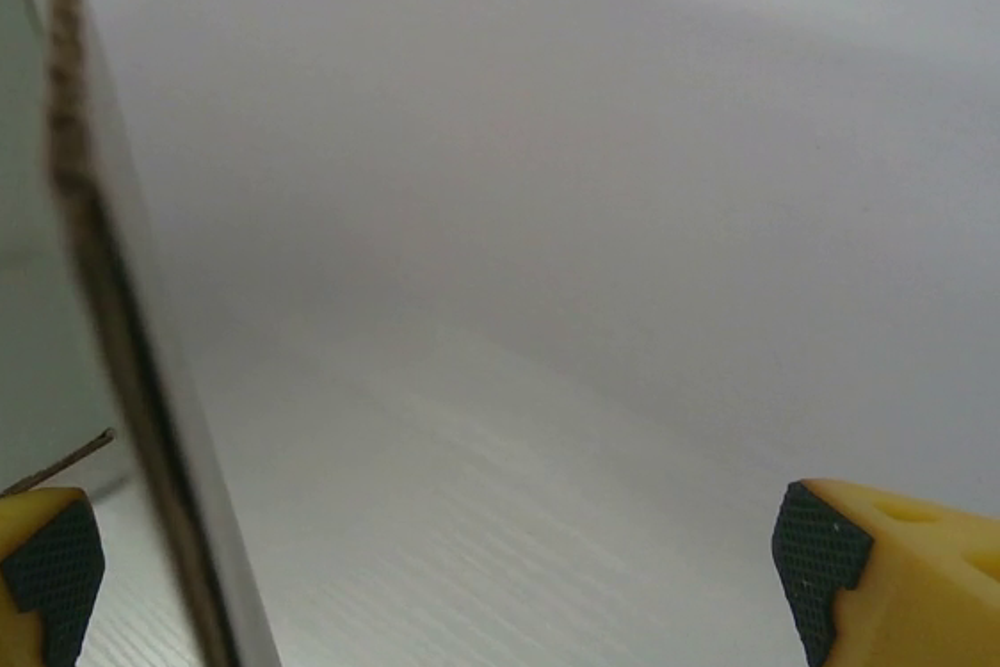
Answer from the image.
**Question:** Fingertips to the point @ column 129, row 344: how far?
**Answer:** My estimate: 18.9cm.

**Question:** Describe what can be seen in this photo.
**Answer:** Two yellow gripper fingers with dark textured pads reach in from the lower left and lower right. Between them is a mostly empty, pale grey-white area with faint ridges toward the bottom. A thin panel with a rough brown edge runs down the left side, and a small brown strip sticks out near the left finger.

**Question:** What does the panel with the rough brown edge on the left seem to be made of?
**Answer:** Corrugated cardboard

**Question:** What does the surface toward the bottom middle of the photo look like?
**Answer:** It is a pale, whitish surface with faint ridges or lines across it.

